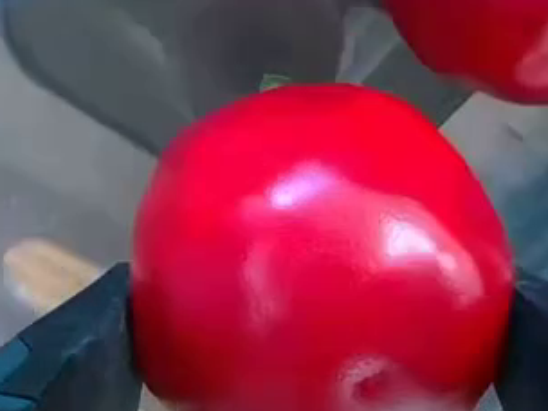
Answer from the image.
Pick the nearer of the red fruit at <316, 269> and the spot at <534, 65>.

red fruit at <316, 269>

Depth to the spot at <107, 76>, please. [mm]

161

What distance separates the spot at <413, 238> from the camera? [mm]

83

